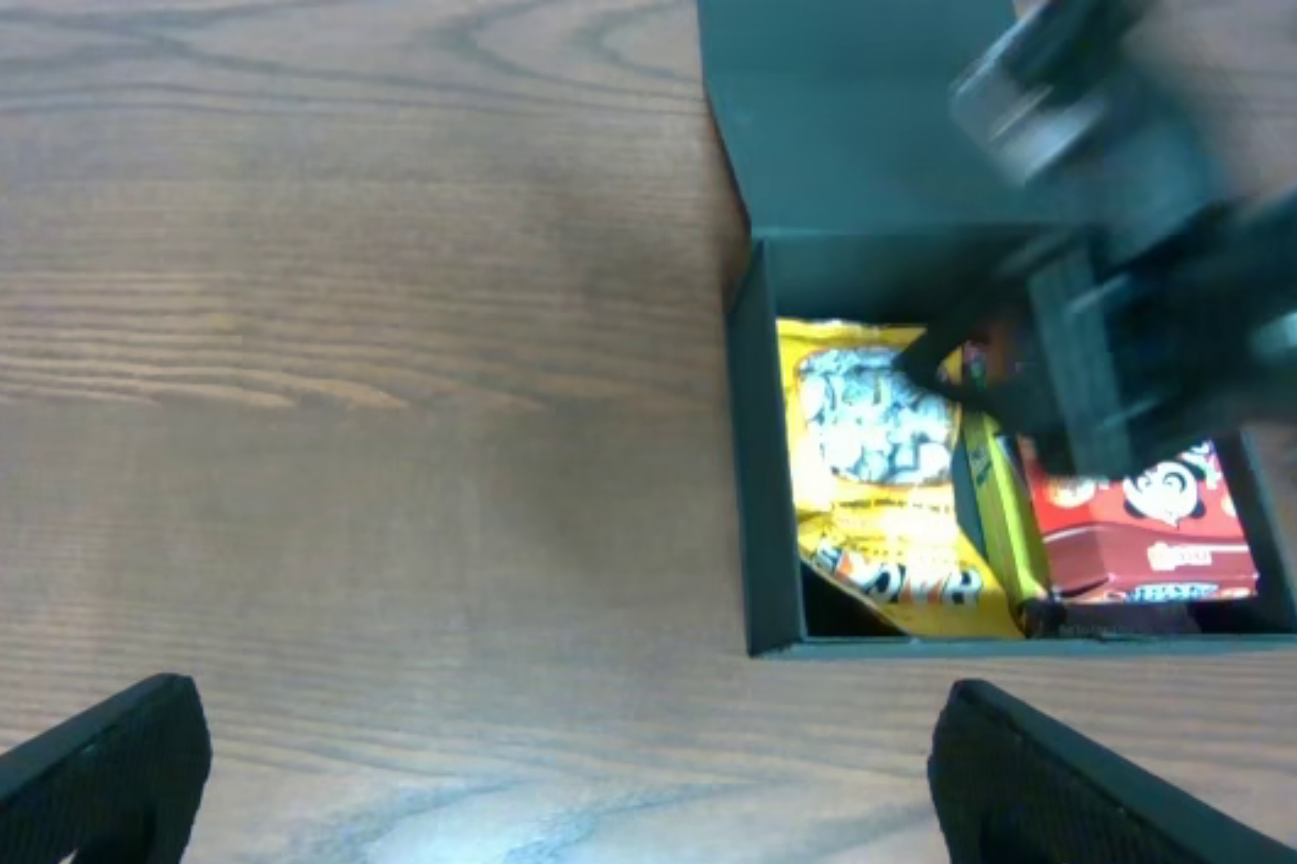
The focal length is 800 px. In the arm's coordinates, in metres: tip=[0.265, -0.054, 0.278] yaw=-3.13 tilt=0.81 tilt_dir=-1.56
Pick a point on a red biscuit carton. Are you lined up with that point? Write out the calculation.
Red biscuit carton: pixel (1146, 539)
Going straight down, the gripper lands at: (561, 730)
Gap right in the picture ~ 0.229 m
Gap up in the picture ~ 0.070 m
Picture right, in the arm's axes = (cos(yaw), sin(yaw)) = (cos(-3.13), sin(-3.13)) = (-1.000, -0.012)
Picture up, in the arm's axes = (-sin(yaw), cos(yaw)) = (0.012, -1.000)
Move = gap right * picture right + gap up * picture up = 0.229 * (-1.000, -0.012) + 0.070 * (0.012, -1.000) = (-0.228, -0.073) m
Target = tip + move = (0.265, -0.054) + (-0.228, -0.073) = (0.037, -0.127) m
Distance to move = sqrt((-0.228)**2 + (-0.073)**2) = 0.239 m
Lined up (within 0.02 m)? 0.239 >= 0.02, so no
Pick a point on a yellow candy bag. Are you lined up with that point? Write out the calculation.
Yellow candy bag: pixel (874, 429)
Going straight down, the gripper lands at: (561, 730)
Gap right in the picture ~ 0.148 m
Gap up in the picture ~ 0.134 m
Picture right, in the arm's axes = (cos(yaw), sin(yaw)) = (cos(-3.13), sin(-3.13)) = (-1.000, -0.012)
Picture up, in the arm's axes = (-sin(yaw), cos(yaw)) = (0.012, -1.000)
Move = gap right * picture right + gap up * picture up = 0.148 * (-1.000, -0.012) + 0.134 * (0.012, -1.000) = (-0.146, -0.136) m
Target = tip + move = (0.265, -0.054) + (-0.146, -0.136) = (0.119, -0.190) m
Distance to move = sqrt((-0.146)**2 + (-0.136)**2) = 0.200 m
Lined up (within 0.02 m)? 0.200 >= 0.02, so no
